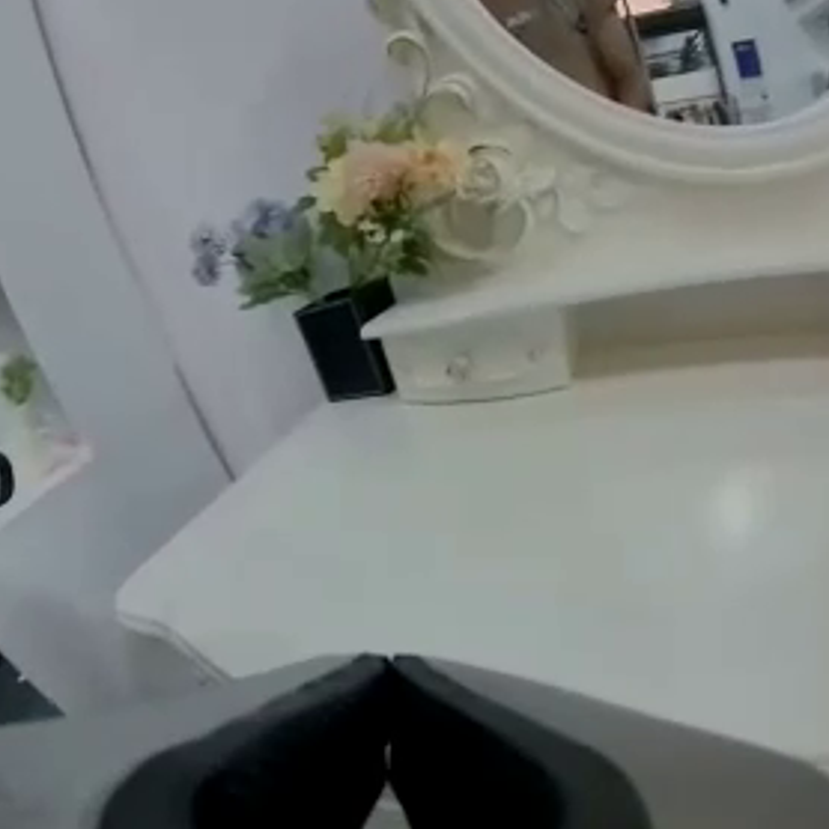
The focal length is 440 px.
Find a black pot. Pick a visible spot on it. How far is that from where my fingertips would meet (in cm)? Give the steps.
Where the fingertips would meet: at (356, 641), depth: about 10.7 cm
Black pot: at (350, 365), depth: about 50.6 cm
Ahead = object depth - fingertip depth = 50.6 - 10.7 = 39.9 cm
Right of the fingertips: about -3.2 cm
Down from the fingertips: about -13.0 cm
Distance = sqrt(ahead^2 + right^2 + down^2) = sqrt(39.9^2 + (-3.2)^2 + (-13.0)^2) = 42.1 cm
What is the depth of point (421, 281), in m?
0.449
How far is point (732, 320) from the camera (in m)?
0.315
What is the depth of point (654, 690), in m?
0.146
